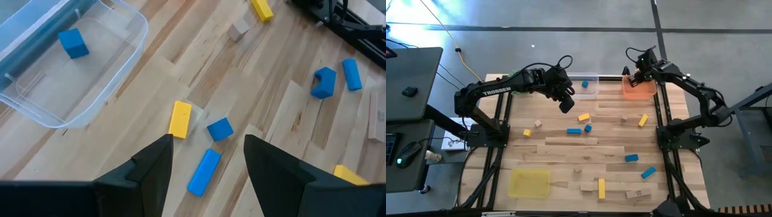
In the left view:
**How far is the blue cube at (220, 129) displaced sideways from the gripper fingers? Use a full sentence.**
Centering the tool tip on the blue cube at (220, 129) calls for a sideways translation of 0.033 meters right.

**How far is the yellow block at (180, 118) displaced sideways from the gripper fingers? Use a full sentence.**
Centering the tool tip on the yellow block at (180, 118) calls for a sideways translation of 0.034 meters left.

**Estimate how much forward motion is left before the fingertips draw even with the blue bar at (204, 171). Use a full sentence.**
Only counting the approach direction, the blue bar at (204, 171) is forward of the fingertip plane by 0.169 meters.

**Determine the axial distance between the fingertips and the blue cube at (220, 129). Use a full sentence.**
The along-axis distance from the fingertips to the blue cube at (220, 129) works out to 0.202 meters.

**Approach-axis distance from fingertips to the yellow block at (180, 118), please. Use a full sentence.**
Ignoring sideways offset, the yellow block at (180, 118) is ahead of the fingertips along the tool axis by 0.210 meters.

